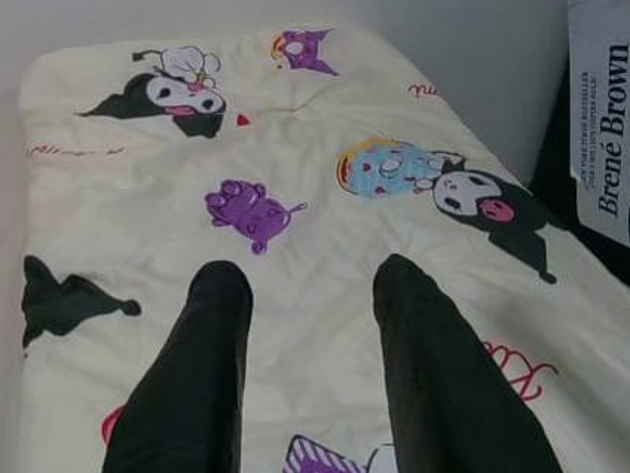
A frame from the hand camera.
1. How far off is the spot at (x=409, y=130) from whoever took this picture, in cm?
86.3
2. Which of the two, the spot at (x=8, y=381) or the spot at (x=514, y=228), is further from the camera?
spot at (x=514, y=228)
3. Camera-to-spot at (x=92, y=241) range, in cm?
63.0
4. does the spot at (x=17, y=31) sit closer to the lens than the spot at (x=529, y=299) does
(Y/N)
N
